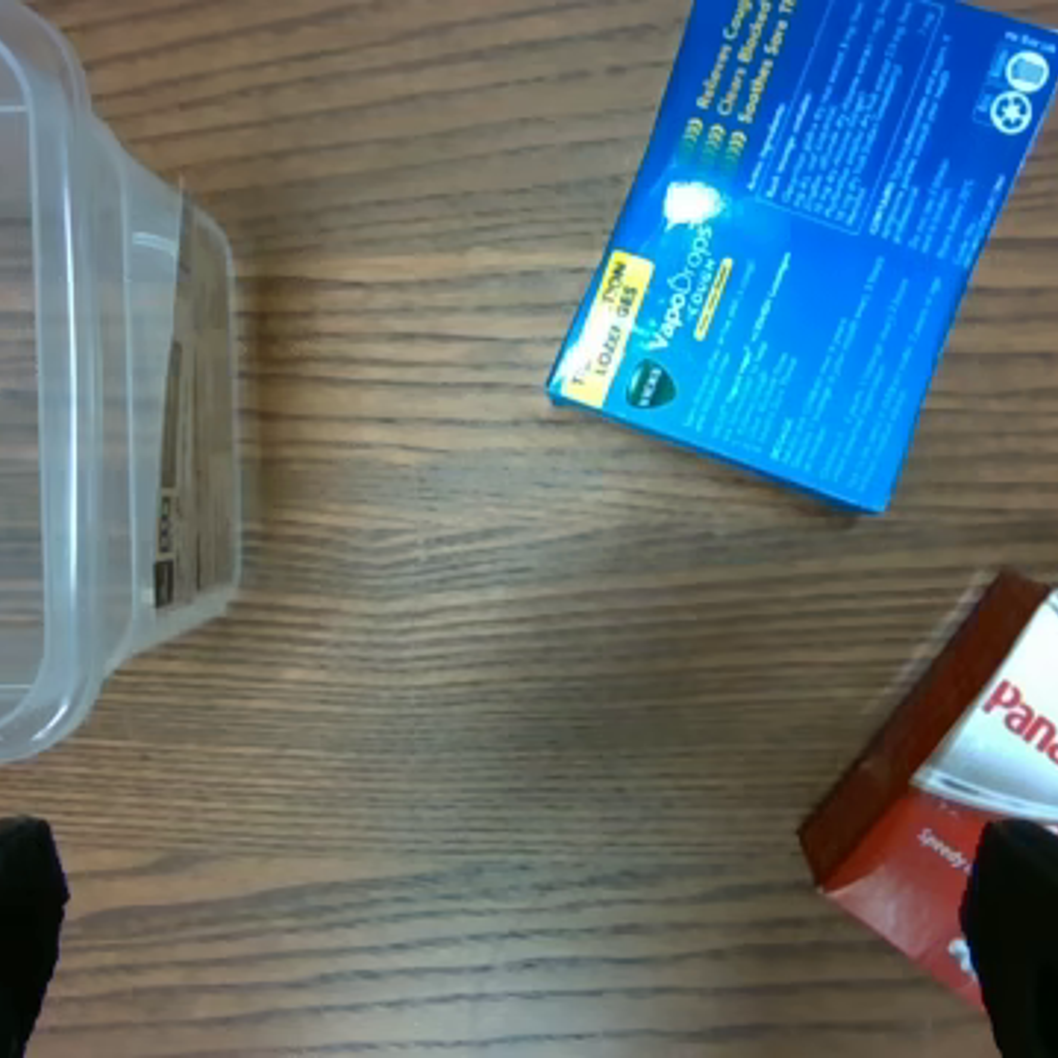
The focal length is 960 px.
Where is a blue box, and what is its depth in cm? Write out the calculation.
Pixel: (850, 113)
Edges: (646, 153), (967, 277)
Size in pixels = sqrt((967 - 646)^2 + (277 - 153)^2) = 344 px
True size ≈ 7.6 cm
Distance = focal length * true size / size in pixels = 960 * 7.6 / 344 = 21.2 cm
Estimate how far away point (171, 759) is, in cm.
26.8
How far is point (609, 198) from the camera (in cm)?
24.6
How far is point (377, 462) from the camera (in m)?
0.26
